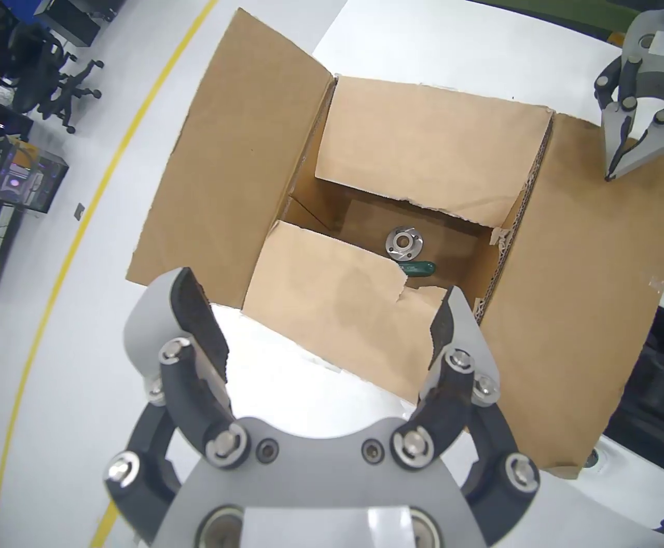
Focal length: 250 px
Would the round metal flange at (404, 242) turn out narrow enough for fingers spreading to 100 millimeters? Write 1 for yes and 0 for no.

1

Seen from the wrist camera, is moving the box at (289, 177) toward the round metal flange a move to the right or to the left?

right

